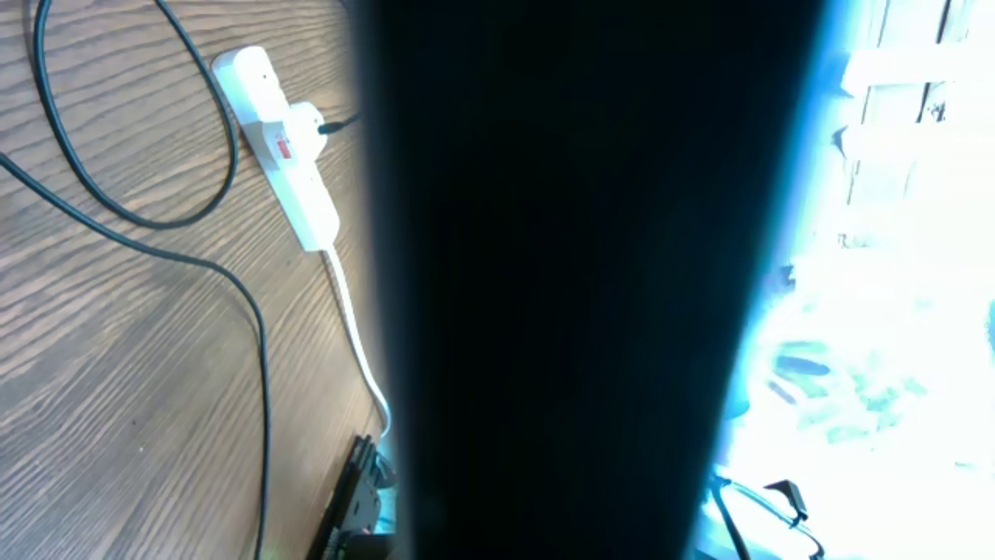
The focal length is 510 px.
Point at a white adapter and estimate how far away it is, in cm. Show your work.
Position in the image: (277, 123)
Endpoints: (244, 48), (337, 230)
Size in the image = sqrt((337 - 244)**2 + (230 - 48)**2) = 204 px
Real size ~ 19.8 cm
Depth = focal length * real size / size in the image = 510 * 19.8 / 204 = 49.5 cm
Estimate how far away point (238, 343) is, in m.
0.43
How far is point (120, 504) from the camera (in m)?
0.31
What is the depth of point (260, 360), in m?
0.45
